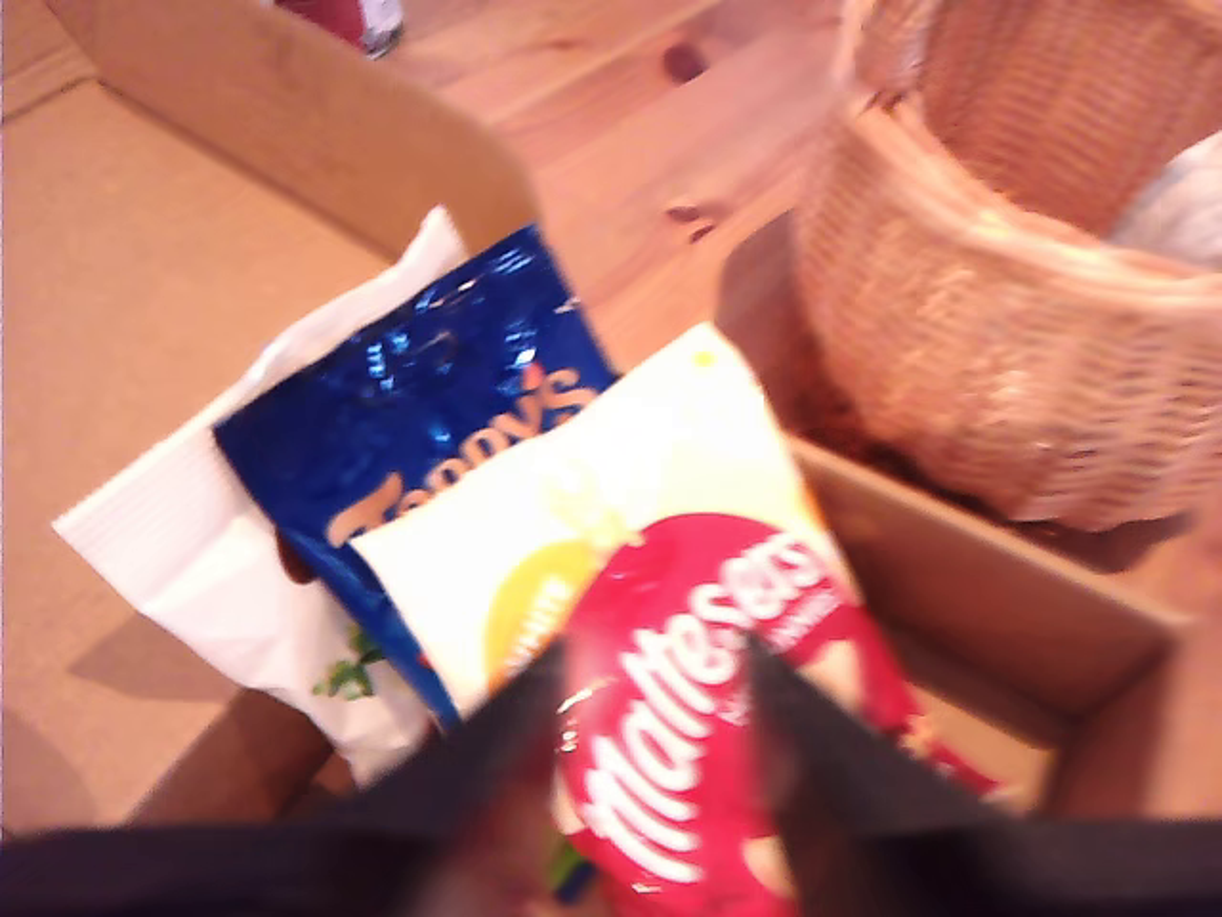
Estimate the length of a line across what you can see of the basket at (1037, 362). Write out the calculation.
Actual span ≈ 12.9 cm
Opposite edges: (797, 265), (1180, 265)
Apparent span = 1180 − 797 = 383 px
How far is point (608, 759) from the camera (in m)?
0.22
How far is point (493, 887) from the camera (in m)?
0.09
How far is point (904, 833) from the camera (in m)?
0.07
